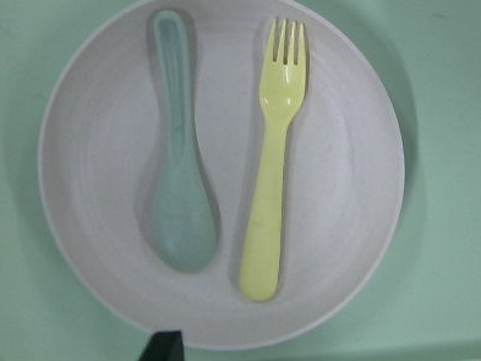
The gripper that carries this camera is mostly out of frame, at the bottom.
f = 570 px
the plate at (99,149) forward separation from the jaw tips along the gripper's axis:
16.8 cm
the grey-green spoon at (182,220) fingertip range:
19.1 cm
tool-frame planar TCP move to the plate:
13.4 cm to the left / 3.5 cm up
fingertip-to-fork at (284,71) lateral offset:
2.7 cm to the left
